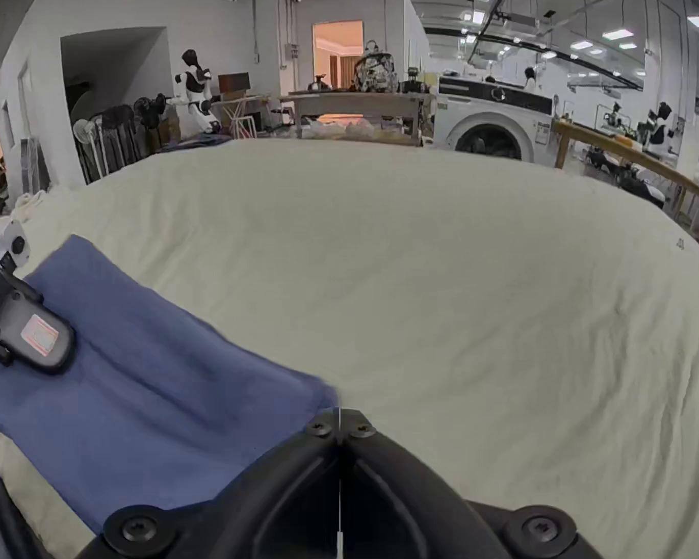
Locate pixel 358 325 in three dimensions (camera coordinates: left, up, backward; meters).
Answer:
(-0.008, -0.041, -0.255)

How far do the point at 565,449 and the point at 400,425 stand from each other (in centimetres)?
13.2

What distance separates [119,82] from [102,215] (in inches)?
243.07

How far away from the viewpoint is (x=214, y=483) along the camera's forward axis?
0.401 ft

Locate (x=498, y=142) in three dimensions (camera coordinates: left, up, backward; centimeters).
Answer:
(-76.1, 69.4, -125.1)

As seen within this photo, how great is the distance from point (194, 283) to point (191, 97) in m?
3.990

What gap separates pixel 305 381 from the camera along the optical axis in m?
0.203

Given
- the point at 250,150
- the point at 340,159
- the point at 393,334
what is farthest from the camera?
the point at 250,150

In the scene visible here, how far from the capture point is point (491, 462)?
156 millimetres

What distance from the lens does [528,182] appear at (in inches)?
24.52

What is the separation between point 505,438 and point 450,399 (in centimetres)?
5.1

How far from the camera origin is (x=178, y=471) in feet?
0.413

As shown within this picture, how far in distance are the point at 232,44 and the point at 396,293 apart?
6585 mm

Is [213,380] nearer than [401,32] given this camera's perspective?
Yes

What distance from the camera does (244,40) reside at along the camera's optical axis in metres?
4.424

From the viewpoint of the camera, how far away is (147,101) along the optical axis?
3.398 meters

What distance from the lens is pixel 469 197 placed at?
50.2 centimetres

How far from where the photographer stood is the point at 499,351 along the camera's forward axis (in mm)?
228

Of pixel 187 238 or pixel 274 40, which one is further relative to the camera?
pixel 274 40

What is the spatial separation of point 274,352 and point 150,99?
5.866 m

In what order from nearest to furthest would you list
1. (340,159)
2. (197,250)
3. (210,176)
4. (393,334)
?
(393,334), (197,250), (210,176), (340,159)

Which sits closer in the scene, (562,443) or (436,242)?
(562,443)

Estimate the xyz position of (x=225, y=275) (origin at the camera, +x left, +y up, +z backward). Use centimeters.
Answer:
(14.2, 0.5, -31.1)
